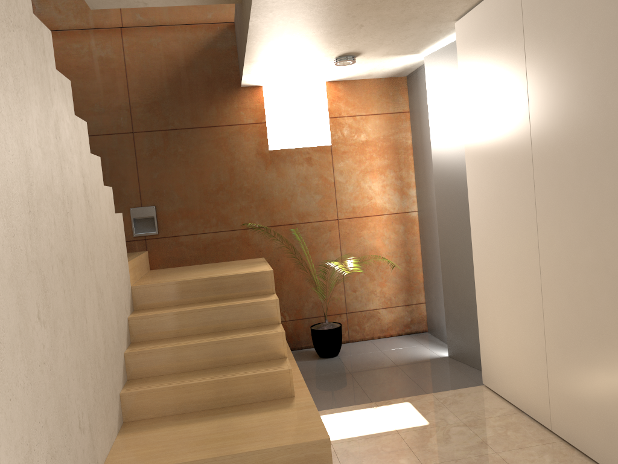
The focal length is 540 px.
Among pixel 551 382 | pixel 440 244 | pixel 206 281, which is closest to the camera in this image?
pixel 551 382

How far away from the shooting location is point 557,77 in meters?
2.58

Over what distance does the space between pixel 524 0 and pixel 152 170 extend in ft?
11.0

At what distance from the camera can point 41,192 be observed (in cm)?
222

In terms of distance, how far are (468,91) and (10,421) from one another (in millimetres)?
3081

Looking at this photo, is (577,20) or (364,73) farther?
(364,73)

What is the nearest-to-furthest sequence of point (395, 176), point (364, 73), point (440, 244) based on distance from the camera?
point (440, 244)
point (364, 73)
point (395, 176)

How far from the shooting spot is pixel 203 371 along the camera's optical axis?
3.49 meters

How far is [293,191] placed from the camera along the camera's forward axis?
5.08 metres

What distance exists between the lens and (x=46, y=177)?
90.4 inches

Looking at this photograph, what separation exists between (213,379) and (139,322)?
0.75m

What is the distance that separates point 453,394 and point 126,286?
7.79 feet

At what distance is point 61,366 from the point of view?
2.24 meters

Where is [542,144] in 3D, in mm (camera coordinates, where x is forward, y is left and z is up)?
(2755, -1201, 452)

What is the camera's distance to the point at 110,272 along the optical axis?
10.8 feet

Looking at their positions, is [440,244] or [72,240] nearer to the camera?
[72,240]

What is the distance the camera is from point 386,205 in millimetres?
5224

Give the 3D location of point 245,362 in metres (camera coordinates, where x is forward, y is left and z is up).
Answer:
(3.58, 0.43, -0.87)

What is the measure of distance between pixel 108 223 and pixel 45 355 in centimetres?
147

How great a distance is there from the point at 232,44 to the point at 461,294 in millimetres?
3012

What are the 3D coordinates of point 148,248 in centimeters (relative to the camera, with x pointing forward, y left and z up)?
(490, 147, -15)

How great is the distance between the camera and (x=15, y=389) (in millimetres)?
1762

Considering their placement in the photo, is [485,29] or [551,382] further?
[485,29]
